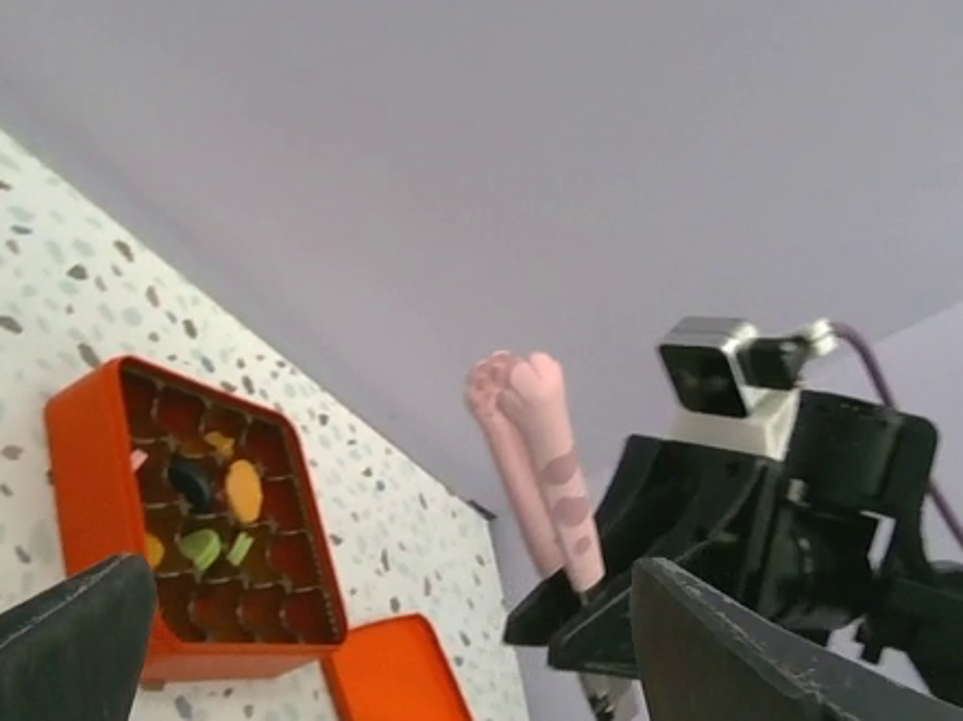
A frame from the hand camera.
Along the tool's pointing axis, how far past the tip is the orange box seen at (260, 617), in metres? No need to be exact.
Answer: about 0.20 metres
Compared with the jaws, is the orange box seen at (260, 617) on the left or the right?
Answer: left
